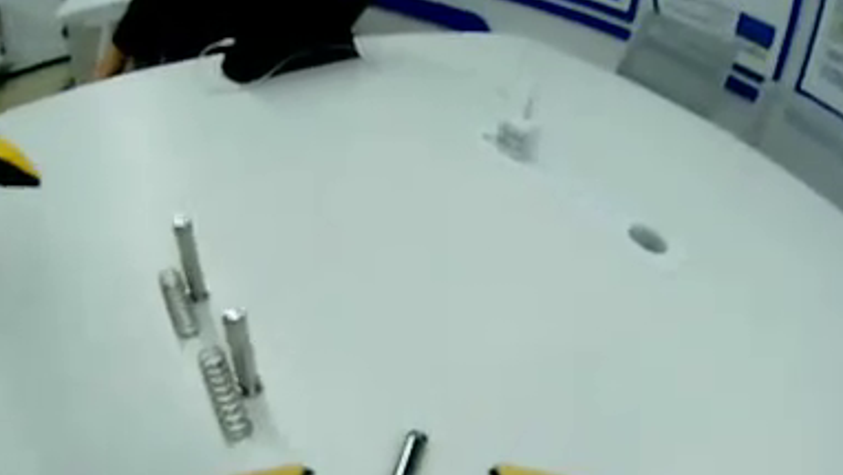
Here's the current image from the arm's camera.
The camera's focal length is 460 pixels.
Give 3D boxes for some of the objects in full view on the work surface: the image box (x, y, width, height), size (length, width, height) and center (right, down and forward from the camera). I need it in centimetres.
1. metal pin: [223, 309, 40, 86]; [1.1, 0.7, 5.8]; [-8.4, 5.8, 20.3] cm

